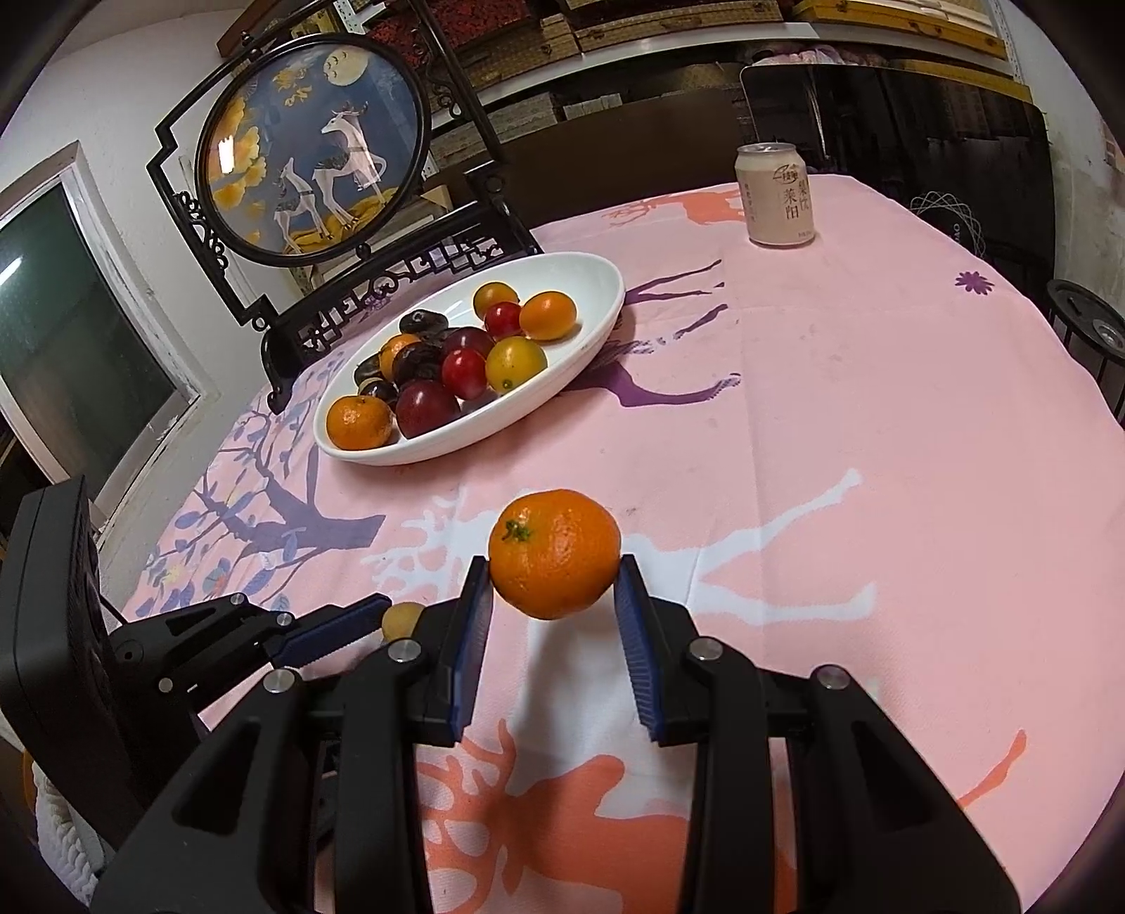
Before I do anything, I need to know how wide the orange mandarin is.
3.6 cm.

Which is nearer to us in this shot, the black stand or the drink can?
The drink can.

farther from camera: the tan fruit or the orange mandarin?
The tan fruit.

